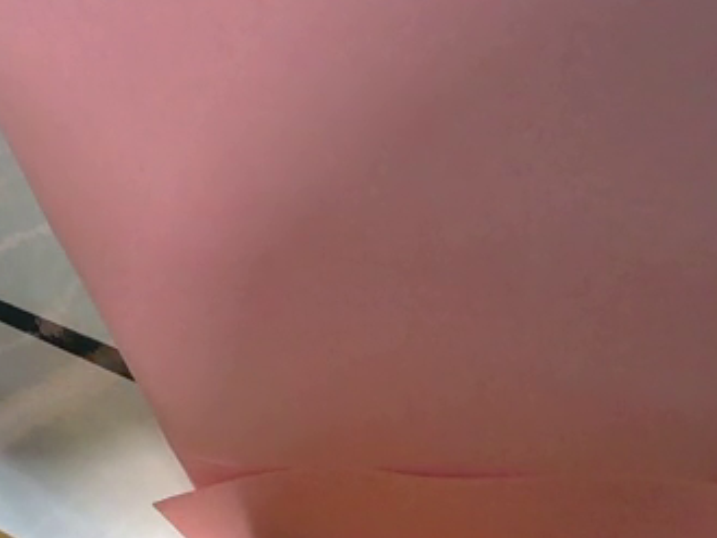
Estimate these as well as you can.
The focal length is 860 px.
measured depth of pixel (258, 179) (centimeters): 7
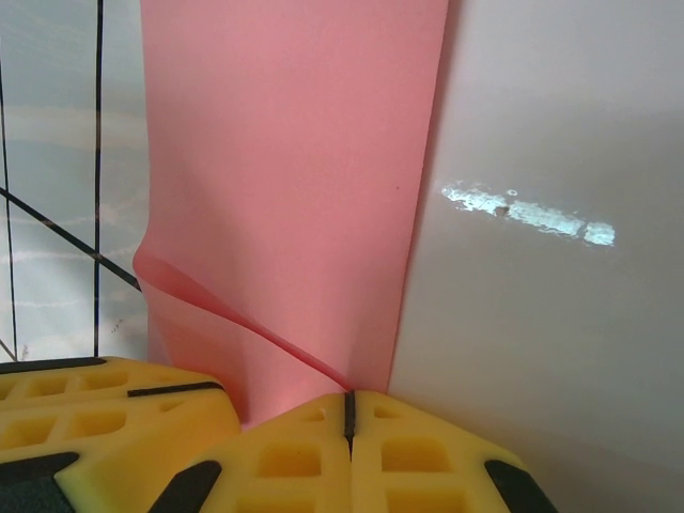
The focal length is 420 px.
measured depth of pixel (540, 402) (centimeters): 7
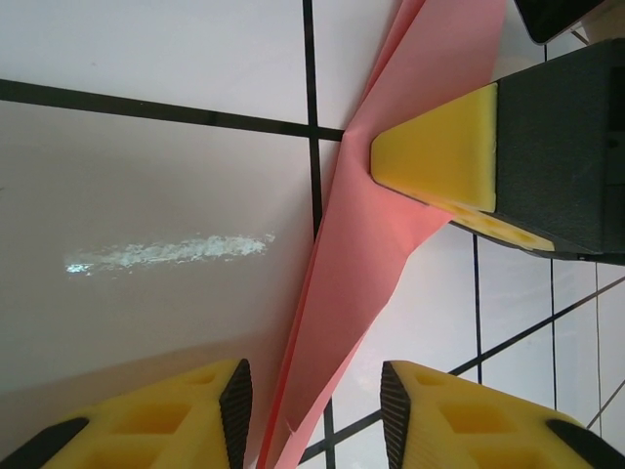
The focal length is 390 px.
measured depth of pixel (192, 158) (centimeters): 10
